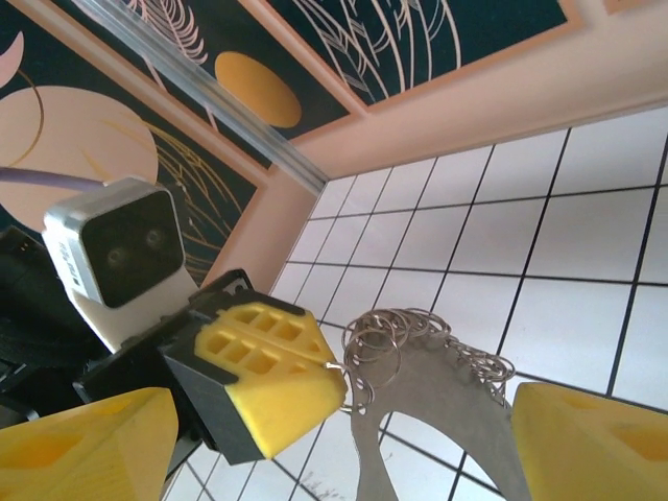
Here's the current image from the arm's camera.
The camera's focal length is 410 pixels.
Input: Camera-to-spot at (219, 423) range? Tell me briefly.
Output: 162 mm from the camera.
Input: Find the distance between the spot at (606, 163) and the spot at (507, 308). Tell me briefly.
Output: 182 mm
Input: Of the spot at (220, 225) and the spot at (660, 213), which one is farther from the camera? Answer in a sentence.
Output: The spot at (220, 225) is the more distant one.
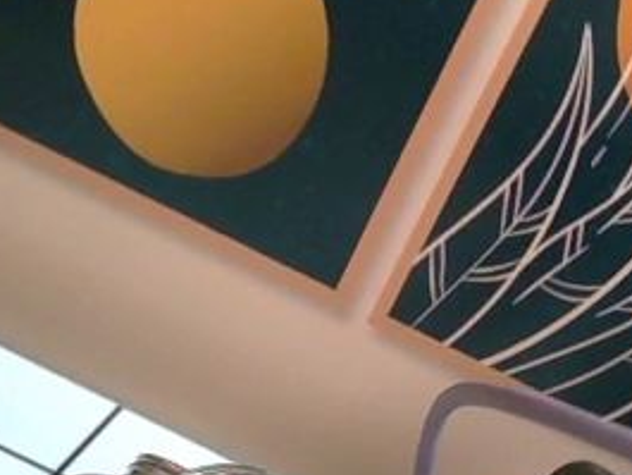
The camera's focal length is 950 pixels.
Input: Camera-to-spot at (614, 352) range? Tell me briefly.
Output: 659 mm from the camera.
Input: Find the distance between the spot at (60, 192) and the spot at (614, 352). Tell me briefly.
Output: 416 mm
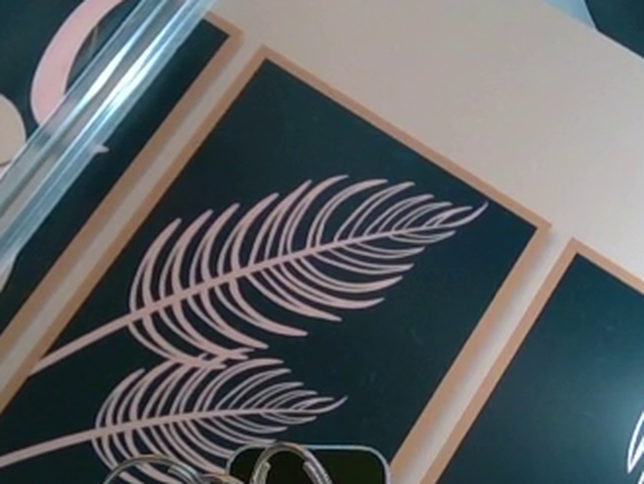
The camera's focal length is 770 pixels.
Input: Camera-to-spot at (506, 475) range? Tell me briefly.
Output: 661 mm from the camera.
Input: Find the distance between the spot at (594, 362) and the spot at (196, 348). Tell me briefly.
Output: 357 mm
